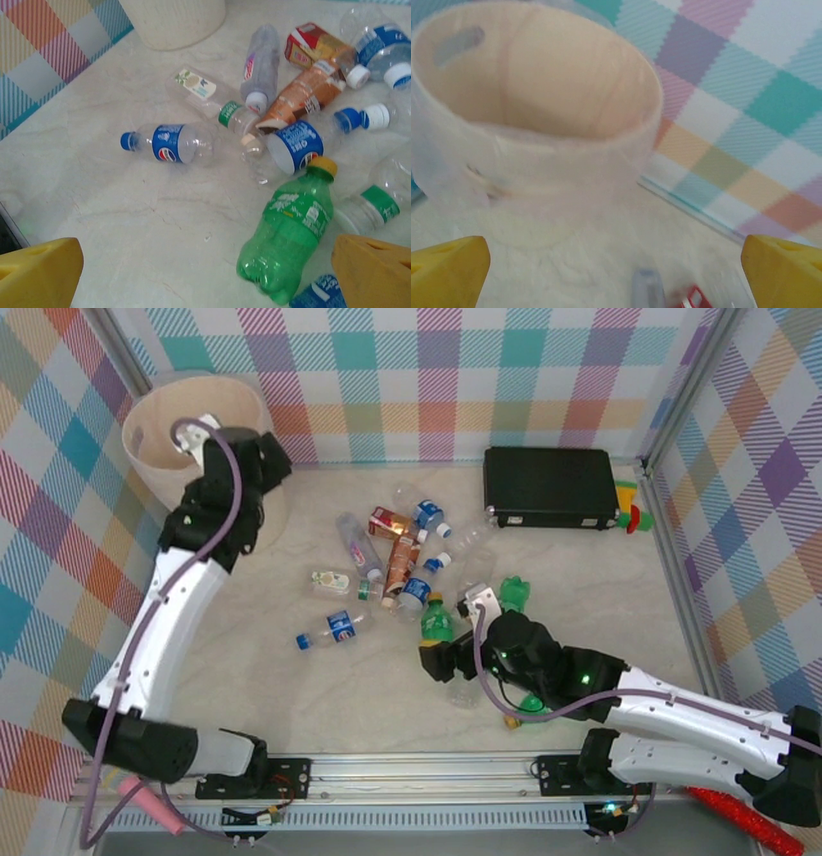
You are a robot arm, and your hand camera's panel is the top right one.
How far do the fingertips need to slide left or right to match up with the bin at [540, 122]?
Left: 14.2 cm.
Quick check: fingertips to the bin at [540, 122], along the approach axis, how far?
Around 40.3 cm.
